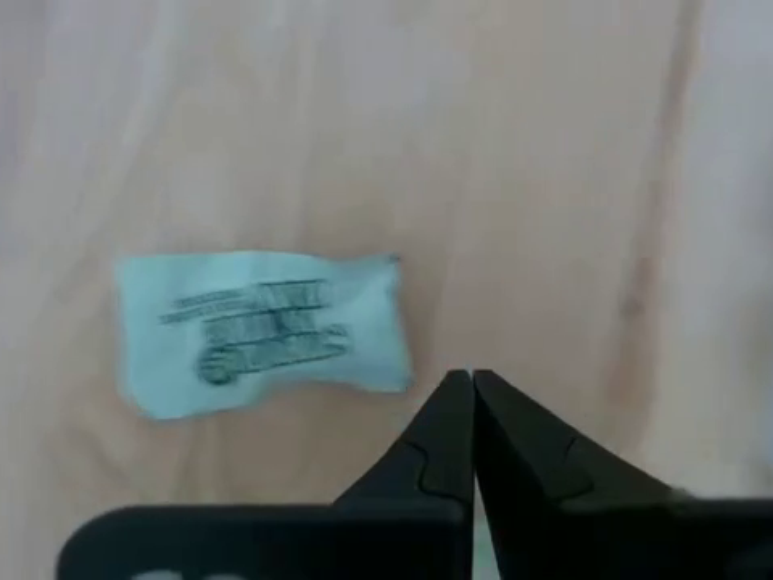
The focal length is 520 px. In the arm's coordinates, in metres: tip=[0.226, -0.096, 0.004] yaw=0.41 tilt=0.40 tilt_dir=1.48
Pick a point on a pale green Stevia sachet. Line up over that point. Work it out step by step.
Pale green Stevia sachet: at (247, 323)
Going straight down, the gripper lands at: (445, 373)
Error right in the image ≈ -0.046 m
Error up in the image ≈ 0.012 m
Image right, in the arm's axes = (cos(yaw), sin(yaw)) = (cos(0.41), sin(0.41)) = (0.917, 0.399)
Image up, in the arm's axes = (-sin(yaw), cos(yaw)) = (-0.399, 0.917)
Move = error right × image right + error up × image up = -0.046 × (0.917, 0.399) + 0.012 × (-0.399, 0.917) = (-0.047, -0.007) m
New position = tip + move = (0.226, -0.096) + (-0.047, -0.007) = (0.179, -0.103) m
Length of the move = √((-0.047)² + (-0.007)²) = 0.048 m
Lined up before the move (within 0.02 m)? 0.048 ≥ 0.02, so no
